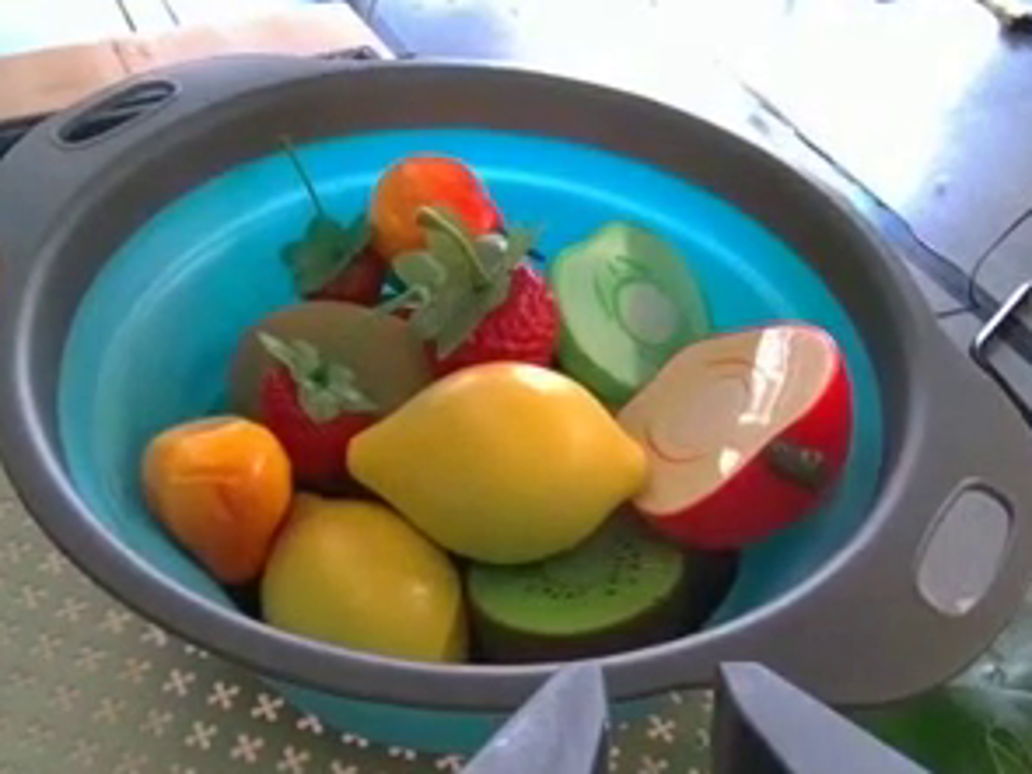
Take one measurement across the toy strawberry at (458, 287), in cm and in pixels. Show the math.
Physical span ~ 3.1 cm
Edge pixels: (407, 293), (542, 279)
Span in pixels = sqrt((542 - 407)**2 + (293 - 279)**2) = 136 px
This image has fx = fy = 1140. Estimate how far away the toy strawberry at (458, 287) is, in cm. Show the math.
Distance from the camera = focal length * physical span / span in pixels = 1140 * 3.1 / 136 = 26.0 cm
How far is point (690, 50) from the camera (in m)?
2.661
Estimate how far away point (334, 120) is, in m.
0.296
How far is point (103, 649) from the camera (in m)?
0.267
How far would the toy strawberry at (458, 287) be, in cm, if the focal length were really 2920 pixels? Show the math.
Distance from the camera = focal length * physical span / span in pixels = 2920 * 3.1 / 136 = 66.6 cm
